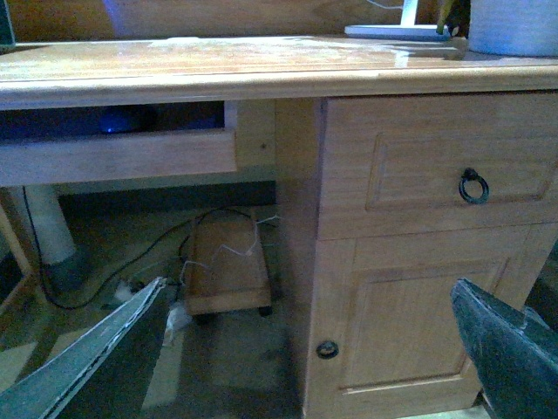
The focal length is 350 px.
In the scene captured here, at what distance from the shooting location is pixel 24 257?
1.202m

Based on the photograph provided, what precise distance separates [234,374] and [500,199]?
2.596 ft

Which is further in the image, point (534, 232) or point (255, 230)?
point (255, 230)

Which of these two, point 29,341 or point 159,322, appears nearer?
point 159,322

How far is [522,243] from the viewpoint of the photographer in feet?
1.791

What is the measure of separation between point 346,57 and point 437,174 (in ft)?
0.644

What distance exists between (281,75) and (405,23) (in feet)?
1.882

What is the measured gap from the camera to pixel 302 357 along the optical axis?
2.326 ft

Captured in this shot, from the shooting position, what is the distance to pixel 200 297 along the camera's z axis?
1.153 meters

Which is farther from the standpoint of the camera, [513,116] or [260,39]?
[260,39]

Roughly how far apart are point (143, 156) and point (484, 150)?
1.357ft

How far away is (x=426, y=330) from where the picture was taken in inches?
25.25

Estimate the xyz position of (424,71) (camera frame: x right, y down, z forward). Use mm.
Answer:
(157, -154, 372)

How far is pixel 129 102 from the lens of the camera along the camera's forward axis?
0.353 m

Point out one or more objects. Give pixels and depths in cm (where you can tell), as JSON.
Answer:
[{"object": "dark metal ring", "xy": [472, 185]}, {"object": "cabinet", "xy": [418, 288], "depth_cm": 57.4}]

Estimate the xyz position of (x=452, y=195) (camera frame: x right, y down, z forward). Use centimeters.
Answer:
(23.6, -2.4, 47.2)

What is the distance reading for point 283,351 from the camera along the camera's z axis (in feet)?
3.336

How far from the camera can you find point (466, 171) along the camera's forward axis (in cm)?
45.0
